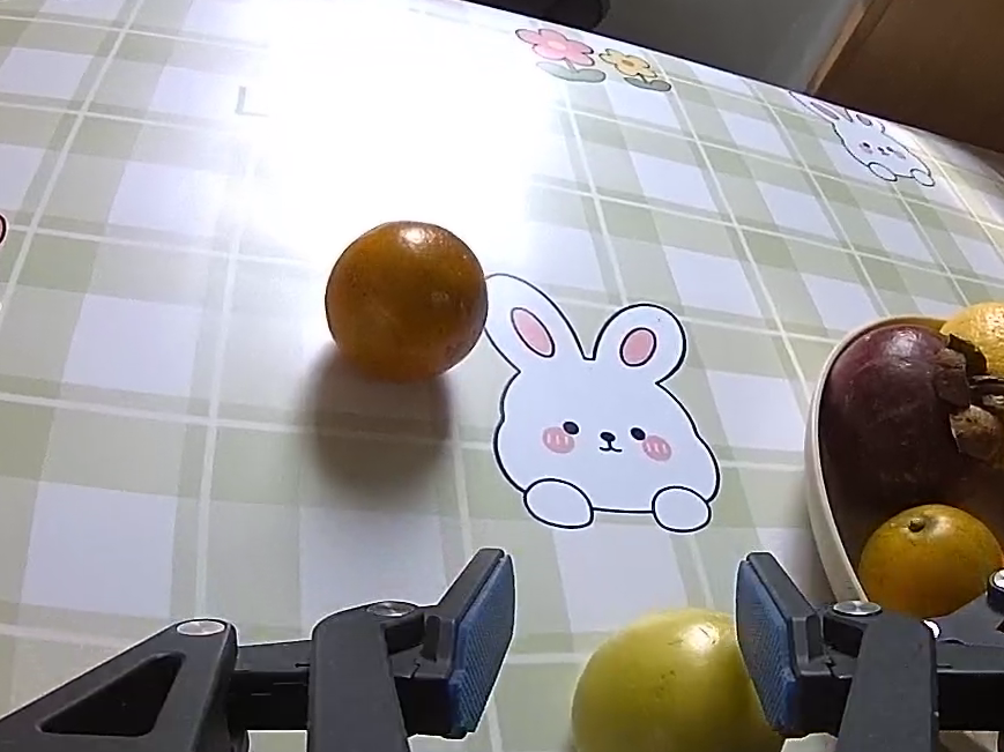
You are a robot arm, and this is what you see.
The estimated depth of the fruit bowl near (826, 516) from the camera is twenty-three centimetres.
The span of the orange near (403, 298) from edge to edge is four centimetres.
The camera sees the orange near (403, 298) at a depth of twenty-one centimetres.
